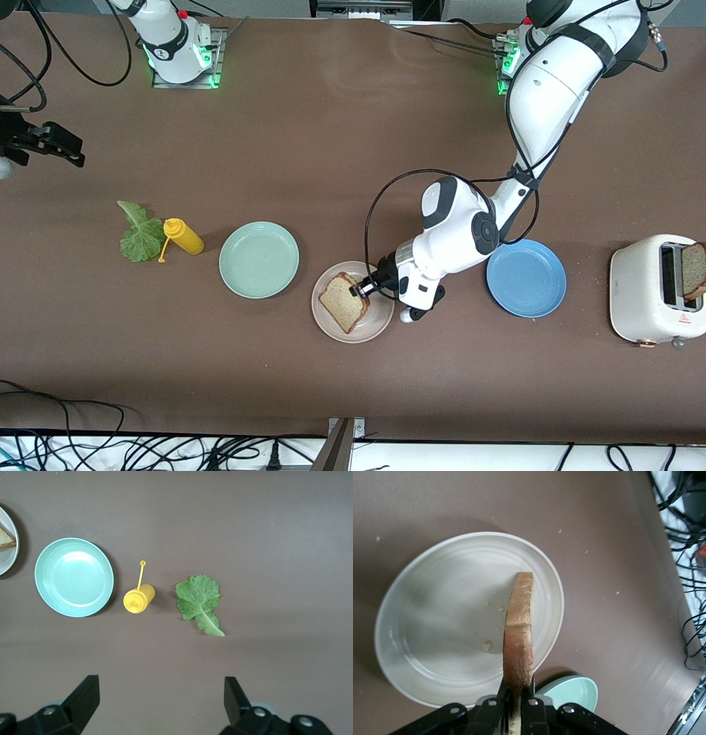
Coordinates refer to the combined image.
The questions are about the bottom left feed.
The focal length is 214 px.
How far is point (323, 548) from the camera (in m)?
0.535
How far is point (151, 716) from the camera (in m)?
0.625
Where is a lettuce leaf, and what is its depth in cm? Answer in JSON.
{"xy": [199, 603], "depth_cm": 54.1}
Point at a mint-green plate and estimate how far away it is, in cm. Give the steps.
Location: (74, 577)
Edge pixels: (34, 577), (113, 577)
Apparent size = 113 − 34 = 79 px
Physical size ≈ 20.0 cm
Depth = focal length × physical size ÷ apparent size = 214 × 20.0 ÷ 79 = 54.2 cm
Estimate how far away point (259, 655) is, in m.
0.587
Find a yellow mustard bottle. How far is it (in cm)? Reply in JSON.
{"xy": [138, 600], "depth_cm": 41.0}
